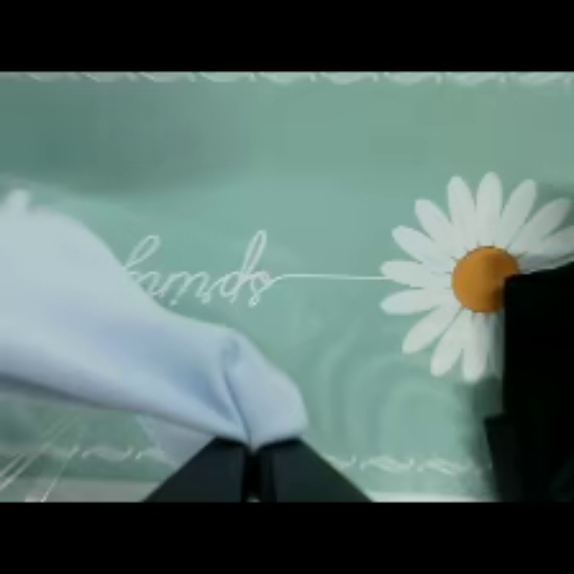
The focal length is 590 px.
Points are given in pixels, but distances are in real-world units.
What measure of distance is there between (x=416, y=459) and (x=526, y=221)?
0.162 m

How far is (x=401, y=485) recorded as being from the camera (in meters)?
0.378

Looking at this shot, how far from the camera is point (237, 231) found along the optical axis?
370 millimetres

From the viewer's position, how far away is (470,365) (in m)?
0.370

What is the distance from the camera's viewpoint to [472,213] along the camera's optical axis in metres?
0.355

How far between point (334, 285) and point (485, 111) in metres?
0.135

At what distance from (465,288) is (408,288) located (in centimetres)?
3.4

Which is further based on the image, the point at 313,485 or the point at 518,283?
the point at 518,283

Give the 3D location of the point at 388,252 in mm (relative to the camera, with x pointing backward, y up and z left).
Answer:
(-364, 41, -86)

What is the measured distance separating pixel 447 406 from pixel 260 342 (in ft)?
0.412

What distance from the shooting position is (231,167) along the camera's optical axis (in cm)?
36.6

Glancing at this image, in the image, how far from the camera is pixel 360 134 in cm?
35.9

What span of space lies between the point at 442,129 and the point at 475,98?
0.99 inches

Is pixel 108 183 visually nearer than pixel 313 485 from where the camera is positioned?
No

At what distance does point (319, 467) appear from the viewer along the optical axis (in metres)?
0.150

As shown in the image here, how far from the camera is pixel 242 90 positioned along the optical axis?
0.363 m

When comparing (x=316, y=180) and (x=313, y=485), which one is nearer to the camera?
(x=313, y=485)

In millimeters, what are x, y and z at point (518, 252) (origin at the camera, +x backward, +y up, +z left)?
(-356, 40, -163)

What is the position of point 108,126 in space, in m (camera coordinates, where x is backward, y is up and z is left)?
(-0.370, 0.121, 0.088)

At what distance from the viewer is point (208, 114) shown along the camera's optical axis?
14.37 inches

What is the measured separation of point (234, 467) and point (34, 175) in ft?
0.954
